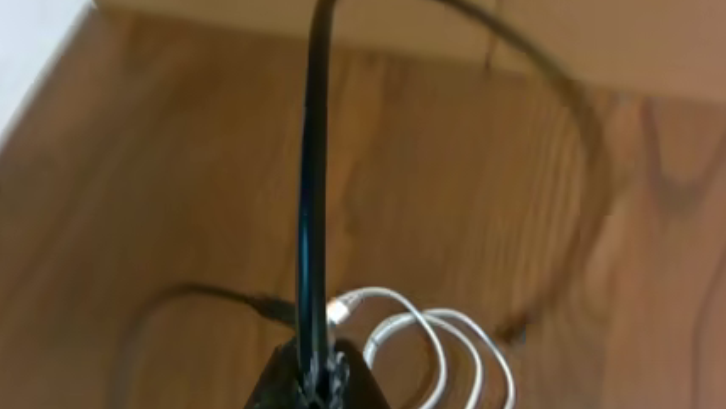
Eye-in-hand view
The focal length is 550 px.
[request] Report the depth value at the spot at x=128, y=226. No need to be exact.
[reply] 43 cm
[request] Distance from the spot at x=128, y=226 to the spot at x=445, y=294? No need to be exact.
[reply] 26 cm
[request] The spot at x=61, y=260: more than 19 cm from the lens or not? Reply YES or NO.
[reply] YES
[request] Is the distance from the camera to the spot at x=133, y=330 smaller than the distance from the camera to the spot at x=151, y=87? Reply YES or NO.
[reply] YES
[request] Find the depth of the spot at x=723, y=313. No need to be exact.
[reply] 38 cm
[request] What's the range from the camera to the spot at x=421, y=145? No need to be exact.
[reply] 44 cm
